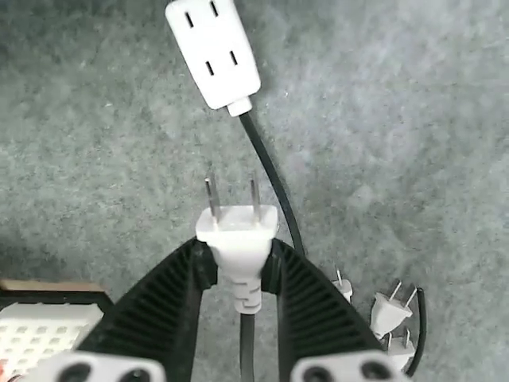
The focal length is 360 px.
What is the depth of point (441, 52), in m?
0.199
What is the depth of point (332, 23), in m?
0.189
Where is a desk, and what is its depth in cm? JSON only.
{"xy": [413, 143], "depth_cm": 21.5}
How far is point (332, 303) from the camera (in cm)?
9.6
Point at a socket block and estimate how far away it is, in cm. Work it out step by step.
Position in the image: (213, 52)
Edge pixels: (188, 65), (247, 39)
Apparent span = √((247 − 188)² + (65 − 39)²) = 64 px
Physical span ≈ 3.1 cm
Distance = focal length × physical span ÷ apparent span = 360 × 3.1 ÷ 64 = 17.4 cm
